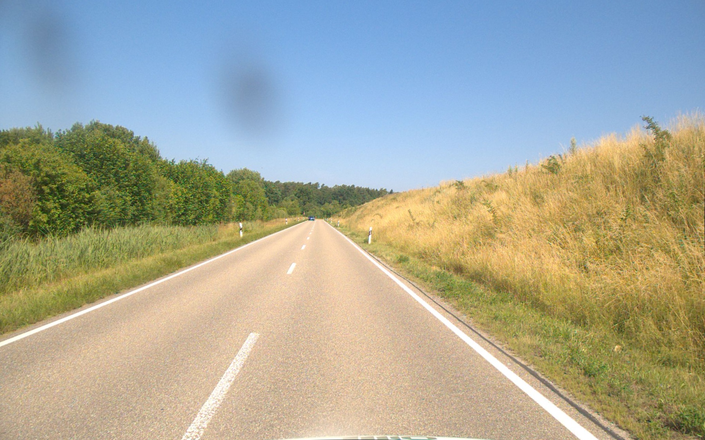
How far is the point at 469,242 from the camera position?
20.5 meters

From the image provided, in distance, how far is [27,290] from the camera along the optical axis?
41.6ft

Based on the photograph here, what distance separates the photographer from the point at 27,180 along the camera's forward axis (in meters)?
24.3

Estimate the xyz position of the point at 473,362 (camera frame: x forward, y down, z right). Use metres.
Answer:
(6.37, 1.50, 1.24)

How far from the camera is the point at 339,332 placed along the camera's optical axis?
7937 millimetres

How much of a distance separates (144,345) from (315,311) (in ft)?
10.6

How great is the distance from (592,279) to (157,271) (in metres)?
9.94

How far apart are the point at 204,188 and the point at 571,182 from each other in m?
46.4

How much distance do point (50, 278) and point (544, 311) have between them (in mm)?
11068

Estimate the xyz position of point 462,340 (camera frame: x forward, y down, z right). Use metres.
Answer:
(7.54, 1.51, 1.32)

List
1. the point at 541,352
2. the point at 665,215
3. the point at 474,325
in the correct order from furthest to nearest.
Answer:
the point at 665,215 → the point at 474,325 → the point at 541,352

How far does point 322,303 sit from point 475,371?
486cm

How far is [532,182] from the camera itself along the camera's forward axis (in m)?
24.0

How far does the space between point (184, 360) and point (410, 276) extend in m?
10.2

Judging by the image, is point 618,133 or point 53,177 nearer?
point 618,133

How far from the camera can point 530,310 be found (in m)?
10.6

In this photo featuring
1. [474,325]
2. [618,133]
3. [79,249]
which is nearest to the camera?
[474,325]

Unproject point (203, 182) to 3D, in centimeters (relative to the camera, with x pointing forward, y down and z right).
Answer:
(5980, -326, -1556)

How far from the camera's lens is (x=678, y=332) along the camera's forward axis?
7.29 meters

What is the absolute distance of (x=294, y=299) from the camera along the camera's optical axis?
1100cm

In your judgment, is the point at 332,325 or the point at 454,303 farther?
the point at 454,303

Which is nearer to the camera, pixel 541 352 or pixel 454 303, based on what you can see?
pixel 541 352

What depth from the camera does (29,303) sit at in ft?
31.0
